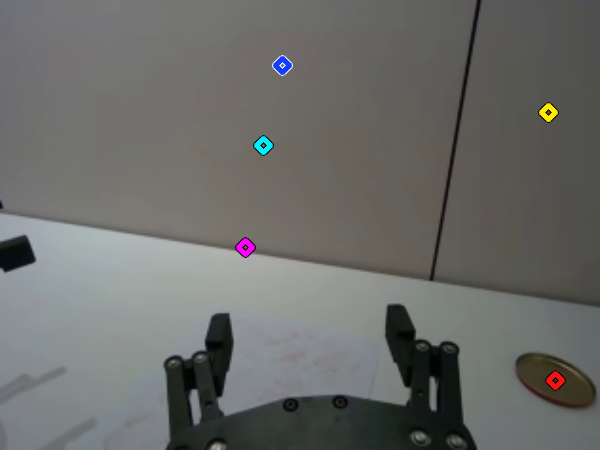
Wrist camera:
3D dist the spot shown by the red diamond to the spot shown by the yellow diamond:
0.28 m
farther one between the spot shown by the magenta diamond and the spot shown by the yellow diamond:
The spot shown by the magenta diamond
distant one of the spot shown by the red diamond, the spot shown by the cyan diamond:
The spot shown by the cyan diamond
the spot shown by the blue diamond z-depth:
0.48 m
